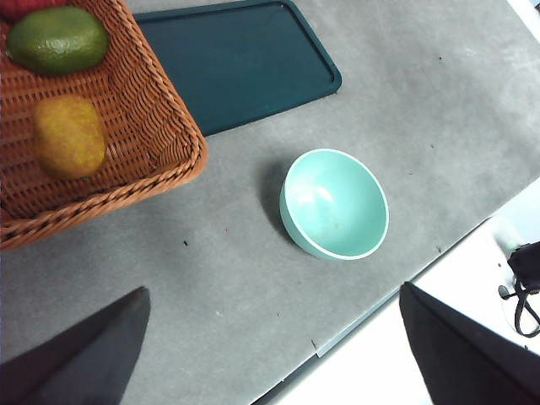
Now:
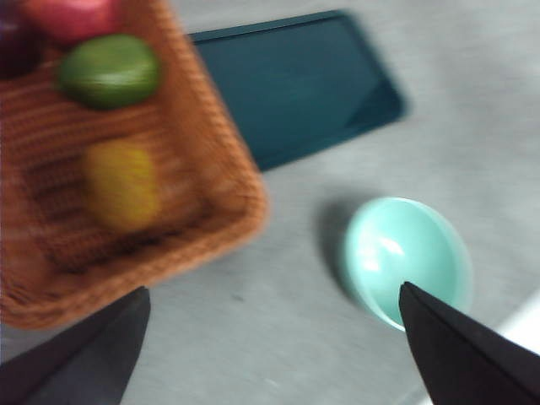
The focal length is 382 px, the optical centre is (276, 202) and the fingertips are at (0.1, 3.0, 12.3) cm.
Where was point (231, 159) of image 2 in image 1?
[174, 114]
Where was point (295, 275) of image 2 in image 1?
[238, 223]
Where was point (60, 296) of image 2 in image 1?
[10, 225]
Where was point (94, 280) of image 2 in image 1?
[42, 214]
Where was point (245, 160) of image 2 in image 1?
[187, 114]
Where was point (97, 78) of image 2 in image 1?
[46, 42]
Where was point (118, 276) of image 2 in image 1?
[65, 207]
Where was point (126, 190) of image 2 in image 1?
[73, 136]
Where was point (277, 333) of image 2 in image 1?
[222, 272]
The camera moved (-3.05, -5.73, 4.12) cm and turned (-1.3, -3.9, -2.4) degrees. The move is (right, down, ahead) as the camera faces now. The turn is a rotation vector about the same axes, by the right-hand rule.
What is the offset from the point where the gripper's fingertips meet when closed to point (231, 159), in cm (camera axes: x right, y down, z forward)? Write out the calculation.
In image 1: (174, 114)
Lens distortion: small
Without the rotation = (174, 114) rotated by (1.3, 3.9, 2.4) degrees = (205, 103)
Shift in y = 103 - 159 = -56 px
Pixels from centre = 103 - 202 = -99 px
Depth = (focal length · move down - pixels from centre · move ahead) / shift = (382 · (-5.73) - (-99) · 4.12) / (-56) = (-2188.86 - (-407.88)) / (-56) = -1780.98 / (-56) = 31.8 cm
Right of the camera = (x - centre x) · depth / focal length = (231 - 276) · 31.8 / 382 = -3.7 cm
Down from the camera = (y - centre y) · depth / focal length = (159 - 202) · 31.8 / 382 = -3.6 cm
Offset = (right, down, depth) - fingertips = (-3.7, -3.6, 31.8) - (0.1, 3.0, 12.3) = (-3.8, -6.6, 19.5) cm
Between the fingers? no
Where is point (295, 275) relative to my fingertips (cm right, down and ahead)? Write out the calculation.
In image 1: (238, 223)
Lens distortion: small
Without the rotation = (238, 223) rotated by (1.3, 3.9, 2.4) degrees = (263, 213)
Shift in y = 213 - 275 = -62 px
Pixels from centre = 213 - 202 = 11 px
Depth = (focal length · move down - pixels from centre · move ahead) / shift = (382 · (-5.73) - 11 · 4.12) / (-62) = (-2188.86 - 45.32) / (-62) = -2234.18 / (-62) = 36.0 cm
Right of the camera = (x - centre x) · depth / focal length = (295 - 276) · 36.0 / 382 = 1.8 cm
Down from the camera = (y - centre y) · depth / focal length = (275 - 202) · 36.0 / 382 = 6.9 cm
Offset = (right, down, depth) - fingertips = (1.8, 6.9, 36.0) - (0.1, 3.0, 12.3) = (1.7, 3.9, 23.7) cm
Between the fingers? no
